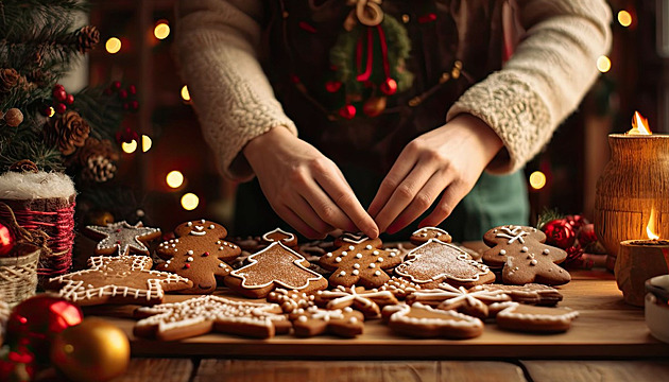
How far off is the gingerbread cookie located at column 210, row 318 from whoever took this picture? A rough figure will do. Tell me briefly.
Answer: Looks like 0.88m.
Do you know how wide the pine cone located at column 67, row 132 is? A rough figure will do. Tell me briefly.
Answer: Somewhere near 0.04m.
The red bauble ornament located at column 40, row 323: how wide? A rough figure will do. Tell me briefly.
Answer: 0.06m
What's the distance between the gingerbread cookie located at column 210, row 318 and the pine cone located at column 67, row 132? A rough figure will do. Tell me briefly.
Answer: Around 0.38m.
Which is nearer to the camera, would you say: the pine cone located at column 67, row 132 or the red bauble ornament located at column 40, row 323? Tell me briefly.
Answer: Looks like the red bauble ornament.
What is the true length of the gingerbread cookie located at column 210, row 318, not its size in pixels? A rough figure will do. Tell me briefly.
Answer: Best guess, 0.13m.
